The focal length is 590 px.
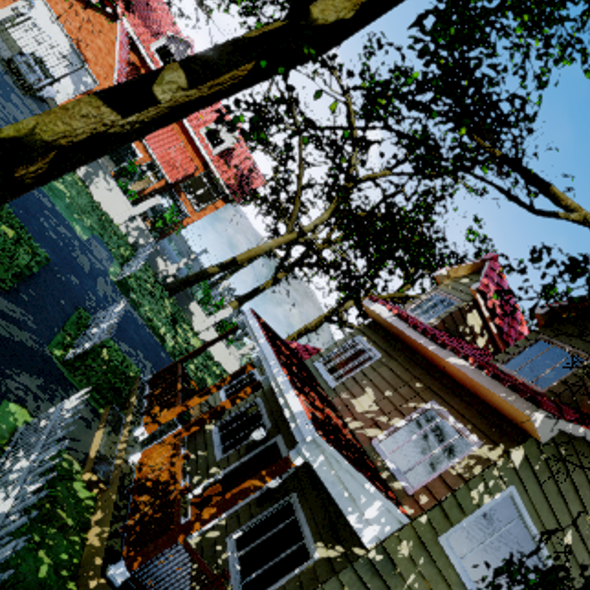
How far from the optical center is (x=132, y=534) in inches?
332

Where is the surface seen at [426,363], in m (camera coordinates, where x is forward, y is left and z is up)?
(12.07, -2.84, -1.47)

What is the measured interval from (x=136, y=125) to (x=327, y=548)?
634 cm

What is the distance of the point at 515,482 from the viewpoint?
8.35 meters

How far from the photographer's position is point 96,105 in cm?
728

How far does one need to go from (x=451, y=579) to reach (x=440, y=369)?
13.8 feet

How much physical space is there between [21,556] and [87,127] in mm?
4923

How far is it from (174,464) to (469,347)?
6599 mm

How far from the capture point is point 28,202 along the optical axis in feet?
58.7

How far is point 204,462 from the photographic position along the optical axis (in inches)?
538

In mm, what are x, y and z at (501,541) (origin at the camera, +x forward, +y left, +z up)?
(8551, -3228, -3845)

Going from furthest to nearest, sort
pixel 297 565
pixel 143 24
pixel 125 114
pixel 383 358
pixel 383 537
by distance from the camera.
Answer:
pixel 143 24
pixel 383 358
pixel 297 565
pixel 383 537
pixel 125 114

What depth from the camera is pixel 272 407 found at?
14324mm

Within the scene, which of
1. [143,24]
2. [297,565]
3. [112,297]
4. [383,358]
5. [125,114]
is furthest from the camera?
[143,24]

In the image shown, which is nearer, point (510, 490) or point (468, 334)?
point (510, 490)

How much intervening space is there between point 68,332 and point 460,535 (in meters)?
9.38

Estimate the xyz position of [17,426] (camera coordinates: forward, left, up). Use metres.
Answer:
(9.11, 3.84, -1.91)

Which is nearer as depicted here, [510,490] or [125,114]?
[125,114]

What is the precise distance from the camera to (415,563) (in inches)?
326

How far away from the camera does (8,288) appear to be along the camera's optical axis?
39.0 feet

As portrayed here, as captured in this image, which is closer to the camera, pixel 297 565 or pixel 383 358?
pixel 297 565

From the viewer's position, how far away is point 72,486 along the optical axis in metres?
9.29

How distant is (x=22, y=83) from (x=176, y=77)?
2742 centimetres
